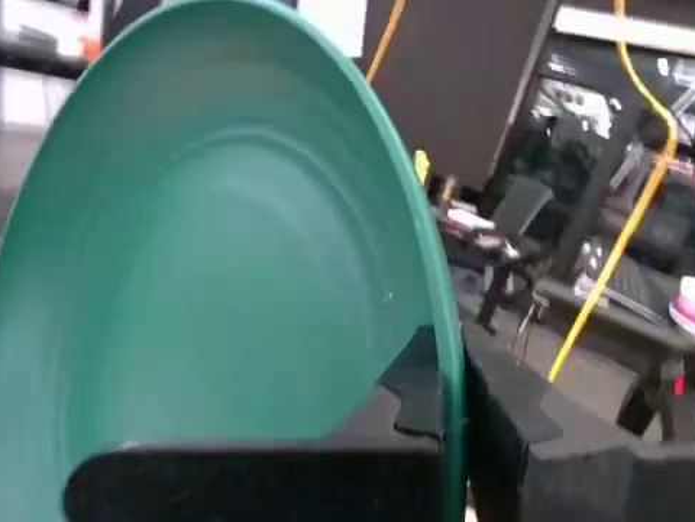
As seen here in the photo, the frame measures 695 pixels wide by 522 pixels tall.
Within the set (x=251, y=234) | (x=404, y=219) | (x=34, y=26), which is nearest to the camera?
(x=404, y=219)

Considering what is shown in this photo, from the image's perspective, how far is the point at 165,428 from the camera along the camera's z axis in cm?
17.3

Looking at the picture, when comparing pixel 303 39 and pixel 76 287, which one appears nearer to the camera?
pixel 303 39

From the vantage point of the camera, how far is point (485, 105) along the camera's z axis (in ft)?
10.21

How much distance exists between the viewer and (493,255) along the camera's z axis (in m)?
2.00

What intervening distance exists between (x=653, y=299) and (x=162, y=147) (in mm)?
1034

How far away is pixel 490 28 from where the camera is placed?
9.927 ft

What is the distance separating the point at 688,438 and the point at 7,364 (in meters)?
0.77

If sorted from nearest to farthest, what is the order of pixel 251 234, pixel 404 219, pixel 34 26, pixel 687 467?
pixel 687 467 < pixel 404 219 < pixel 251 234 < pixel 34 26

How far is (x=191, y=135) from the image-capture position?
0.593 feet

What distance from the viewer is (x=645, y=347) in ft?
2.76

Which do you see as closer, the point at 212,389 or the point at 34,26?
the point at 212,389

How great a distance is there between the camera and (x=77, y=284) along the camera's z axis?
8.02 inches

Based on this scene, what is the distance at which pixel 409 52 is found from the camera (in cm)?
324.9

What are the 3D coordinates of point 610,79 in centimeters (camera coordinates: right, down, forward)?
(170.2, -118.0, 287.3)

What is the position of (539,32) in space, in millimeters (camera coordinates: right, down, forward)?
(1238, -1472, 2907)

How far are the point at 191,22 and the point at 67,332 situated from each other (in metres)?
0.13

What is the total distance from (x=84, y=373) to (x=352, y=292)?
126mm

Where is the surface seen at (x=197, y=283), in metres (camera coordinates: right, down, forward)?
(-0.053, 0.008, 0.173)

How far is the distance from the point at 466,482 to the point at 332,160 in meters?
0.10

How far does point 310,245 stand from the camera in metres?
0.15

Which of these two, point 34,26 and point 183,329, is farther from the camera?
point 34,26

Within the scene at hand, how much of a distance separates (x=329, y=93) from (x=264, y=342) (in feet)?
0.26
